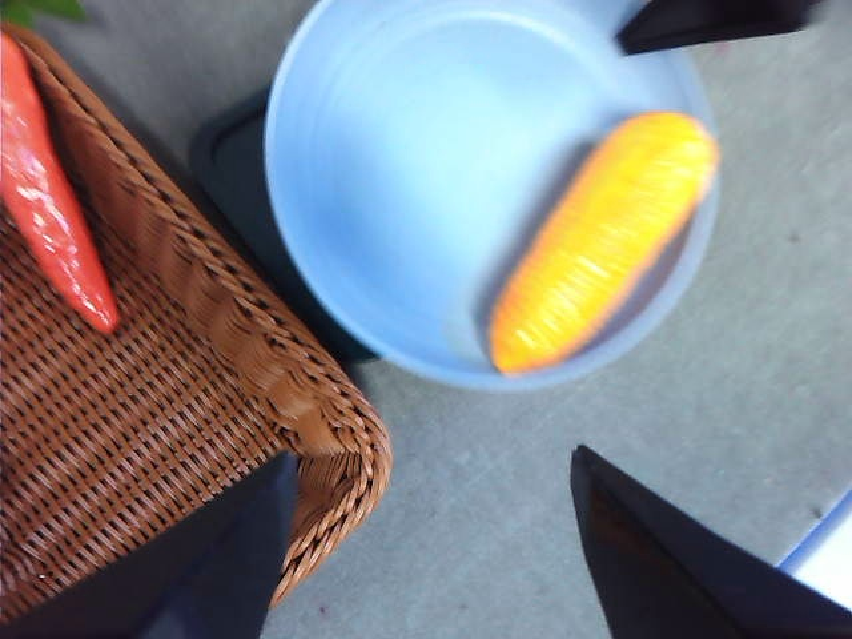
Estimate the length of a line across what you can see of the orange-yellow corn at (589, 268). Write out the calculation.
Real size: about 14.1 cm
Opposite edges: (520, 373), (689, 118)
Apparent size = sqrt((689 - 520)^2 + (373 - 118)^2) = 306 px
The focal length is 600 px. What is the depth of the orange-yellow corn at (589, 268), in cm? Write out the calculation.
Distance = focal length * real size / apparent size = 600 * 14.1 / 306 = 27.6 cm
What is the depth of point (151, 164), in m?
0.281
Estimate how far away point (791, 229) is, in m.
0.385
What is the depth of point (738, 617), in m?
0.068
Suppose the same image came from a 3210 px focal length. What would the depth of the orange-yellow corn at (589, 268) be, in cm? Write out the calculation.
Distance = focal length * real size / apparent size = 3210 * 14.1 / 306 = 147.9 cm
